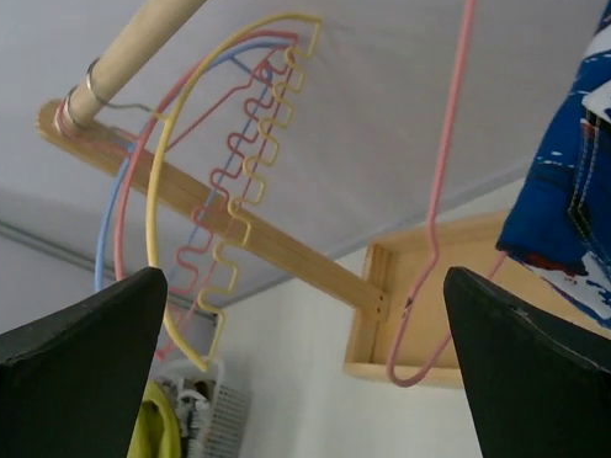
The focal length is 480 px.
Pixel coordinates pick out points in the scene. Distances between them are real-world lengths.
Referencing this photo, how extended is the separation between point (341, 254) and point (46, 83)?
593mm

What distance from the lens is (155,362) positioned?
3.882ft

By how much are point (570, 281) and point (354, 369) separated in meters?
0.499

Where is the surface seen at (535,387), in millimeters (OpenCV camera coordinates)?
(43, 29, 90)

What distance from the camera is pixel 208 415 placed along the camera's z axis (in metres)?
0.827

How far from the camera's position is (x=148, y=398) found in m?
0.789

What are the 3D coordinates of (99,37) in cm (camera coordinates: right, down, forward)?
(-26.8, -24.9, 61.7)

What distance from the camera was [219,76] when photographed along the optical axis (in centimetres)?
64.5

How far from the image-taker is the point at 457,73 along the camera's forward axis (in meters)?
0.601

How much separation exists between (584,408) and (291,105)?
0.652m

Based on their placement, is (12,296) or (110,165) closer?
(110,165)

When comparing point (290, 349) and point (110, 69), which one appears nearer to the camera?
point (110, 69)

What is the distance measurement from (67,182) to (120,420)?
0.882m

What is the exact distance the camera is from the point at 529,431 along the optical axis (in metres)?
0.093

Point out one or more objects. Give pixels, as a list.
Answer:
- pale-pink wire hanger [456,92]

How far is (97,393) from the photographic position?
0.103m

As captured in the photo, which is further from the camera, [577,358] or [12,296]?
[12,296]

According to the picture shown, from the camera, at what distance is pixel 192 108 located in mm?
710
